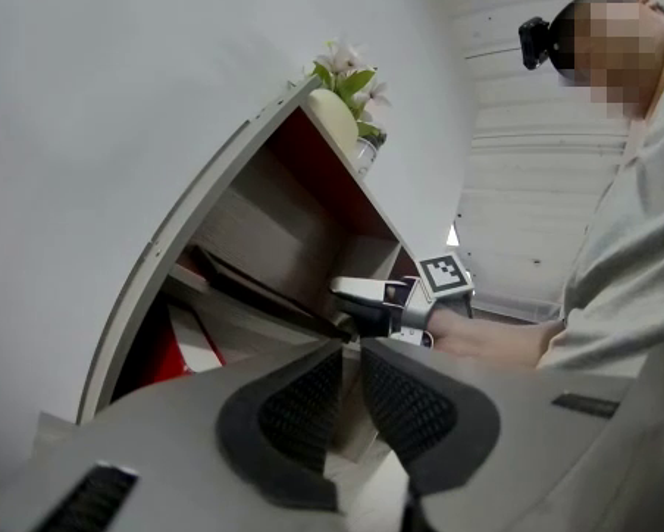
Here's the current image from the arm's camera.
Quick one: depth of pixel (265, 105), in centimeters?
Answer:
I'd say 29.8 cm.
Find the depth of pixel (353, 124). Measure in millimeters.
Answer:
About 291 mm.
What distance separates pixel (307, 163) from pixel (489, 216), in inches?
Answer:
approx 115.7 in
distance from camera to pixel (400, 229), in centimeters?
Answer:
Its depth is about 68.2 cm.
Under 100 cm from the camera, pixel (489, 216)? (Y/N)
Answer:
N
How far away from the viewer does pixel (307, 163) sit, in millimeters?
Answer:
Around 310 mm.
